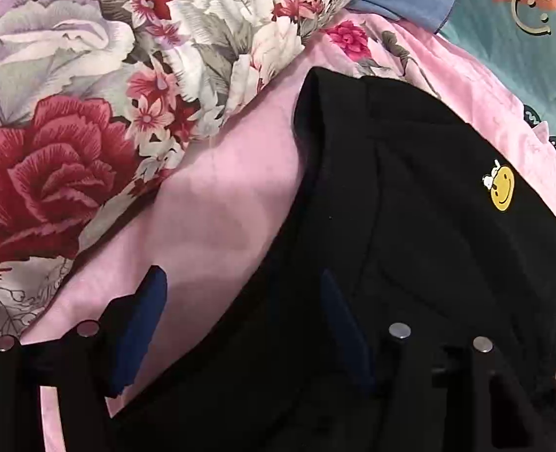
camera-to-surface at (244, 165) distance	180 millimeters
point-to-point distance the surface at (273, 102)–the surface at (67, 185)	162 millimeters
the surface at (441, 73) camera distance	284 millimeters
